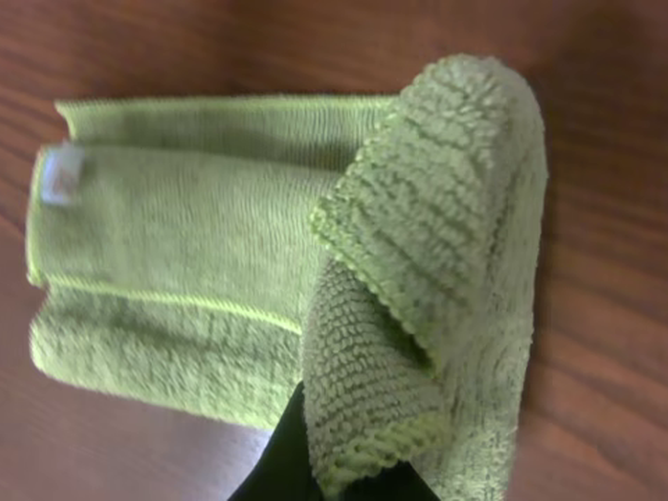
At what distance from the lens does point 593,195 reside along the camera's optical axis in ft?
0.495

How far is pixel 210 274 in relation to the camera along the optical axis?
178mm

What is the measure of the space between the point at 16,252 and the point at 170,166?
107 mm

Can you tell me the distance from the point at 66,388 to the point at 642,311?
24.8 cm

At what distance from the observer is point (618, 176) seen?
148mm

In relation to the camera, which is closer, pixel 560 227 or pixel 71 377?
pixel 560 227

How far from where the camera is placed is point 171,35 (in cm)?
18.4

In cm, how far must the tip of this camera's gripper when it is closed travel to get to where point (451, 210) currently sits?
5.1

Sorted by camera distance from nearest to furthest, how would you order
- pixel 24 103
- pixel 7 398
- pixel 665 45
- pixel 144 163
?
1. pixel 665 45
2. pixel 144 163
3. pixel 24 103
4. pixel 7 398

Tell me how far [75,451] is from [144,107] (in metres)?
0.171

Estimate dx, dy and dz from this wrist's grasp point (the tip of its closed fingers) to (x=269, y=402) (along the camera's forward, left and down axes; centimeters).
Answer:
(8.1, 2.3, 2.5)

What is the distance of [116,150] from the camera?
0.602ft

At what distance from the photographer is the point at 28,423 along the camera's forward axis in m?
0.228

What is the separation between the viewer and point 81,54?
196 mm

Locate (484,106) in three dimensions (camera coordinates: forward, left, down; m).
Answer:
(0.100, -0.033, -0.032)

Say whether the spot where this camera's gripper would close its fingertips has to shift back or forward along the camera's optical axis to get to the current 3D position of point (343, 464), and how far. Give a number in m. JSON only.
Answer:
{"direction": "back", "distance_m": 0.034}

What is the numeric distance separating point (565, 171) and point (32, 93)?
0.229 meters

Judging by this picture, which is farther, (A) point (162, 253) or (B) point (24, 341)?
(B) point (24, 341)

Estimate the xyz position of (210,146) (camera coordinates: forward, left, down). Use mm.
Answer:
(183, 50, -42)

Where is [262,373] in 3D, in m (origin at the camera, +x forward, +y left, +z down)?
(0.176, 0.028, 0.048)

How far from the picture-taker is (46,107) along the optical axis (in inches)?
8.03

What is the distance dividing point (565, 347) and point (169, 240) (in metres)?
0.153

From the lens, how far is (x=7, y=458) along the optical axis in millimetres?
234

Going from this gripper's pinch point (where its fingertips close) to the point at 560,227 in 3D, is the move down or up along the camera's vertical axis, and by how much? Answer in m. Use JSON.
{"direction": "up", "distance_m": 0.042}

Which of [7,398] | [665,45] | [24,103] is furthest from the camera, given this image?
[7,398]

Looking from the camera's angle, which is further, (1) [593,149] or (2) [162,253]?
(2) [162,253]

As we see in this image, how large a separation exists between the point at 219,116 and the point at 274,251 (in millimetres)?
61
